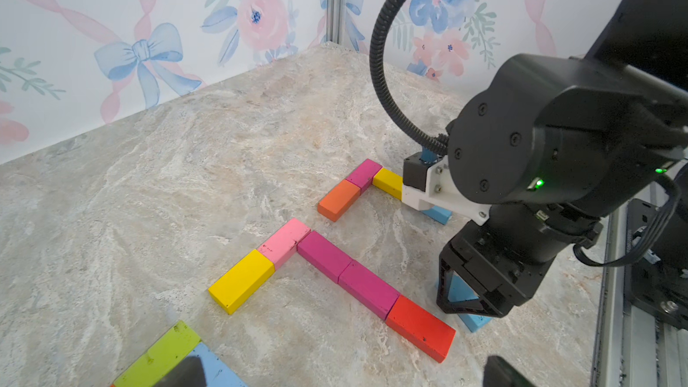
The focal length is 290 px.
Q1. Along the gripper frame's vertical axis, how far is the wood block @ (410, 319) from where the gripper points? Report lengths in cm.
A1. 13.5 centimetres down

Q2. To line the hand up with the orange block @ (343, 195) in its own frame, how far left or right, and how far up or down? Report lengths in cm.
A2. 0.2 centimetres left, 8.3 centimetres down

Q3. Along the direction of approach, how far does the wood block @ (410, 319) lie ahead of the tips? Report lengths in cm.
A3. 14.1 centimetres

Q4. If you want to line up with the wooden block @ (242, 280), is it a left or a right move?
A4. left

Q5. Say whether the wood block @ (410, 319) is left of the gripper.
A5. no

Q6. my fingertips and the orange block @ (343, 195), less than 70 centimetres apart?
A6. yes

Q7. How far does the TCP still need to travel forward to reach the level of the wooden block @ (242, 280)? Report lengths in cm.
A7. 16.9 centimetres

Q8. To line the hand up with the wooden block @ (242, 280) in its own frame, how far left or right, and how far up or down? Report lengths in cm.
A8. 10.4 centimetres left, 11.4 centimetres down

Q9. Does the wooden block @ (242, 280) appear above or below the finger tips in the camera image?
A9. above

